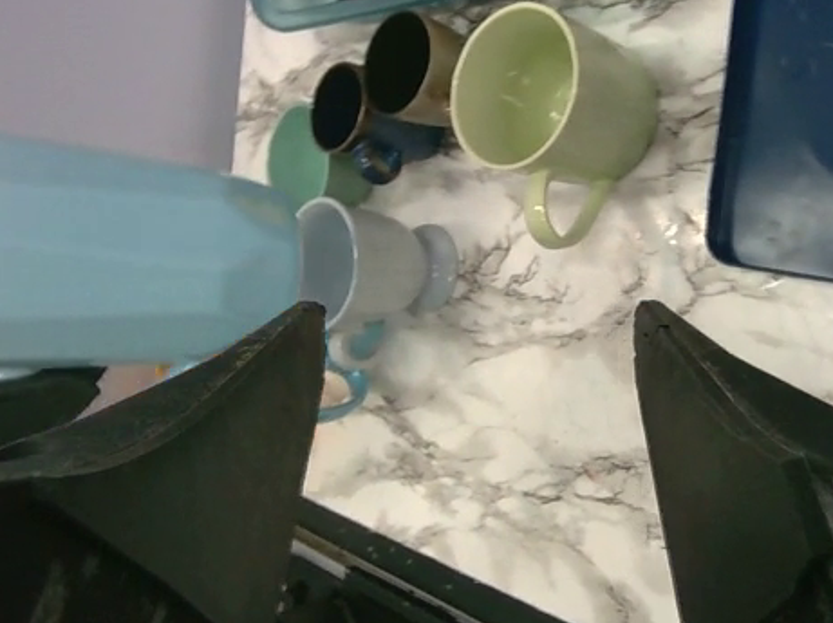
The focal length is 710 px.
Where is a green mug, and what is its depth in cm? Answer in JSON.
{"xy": [580, 87], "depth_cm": 34.0}
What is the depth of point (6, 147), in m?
0.234
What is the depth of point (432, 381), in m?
0.513
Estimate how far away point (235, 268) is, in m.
0.257
